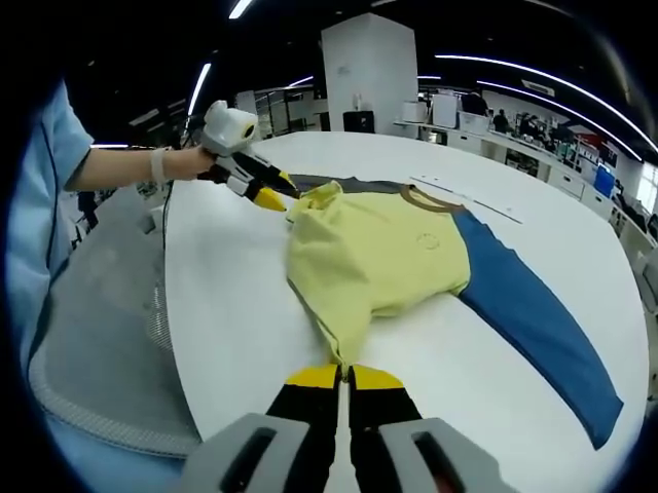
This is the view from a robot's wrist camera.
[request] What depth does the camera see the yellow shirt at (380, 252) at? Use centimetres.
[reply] Maybe 25.9 centimetres.
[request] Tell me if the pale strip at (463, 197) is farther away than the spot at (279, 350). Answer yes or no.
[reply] Yes.
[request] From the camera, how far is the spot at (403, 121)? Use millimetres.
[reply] The spot at (403, 121) sits about 2219 millimetres away.
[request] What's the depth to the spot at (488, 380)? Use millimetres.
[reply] Estimated at 130 millimetres.
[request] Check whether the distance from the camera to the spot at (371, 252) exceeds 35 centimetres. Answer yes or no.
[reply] No.
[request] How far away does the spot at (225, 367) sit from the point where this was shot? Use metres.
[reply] 0.168 metres from the camera.
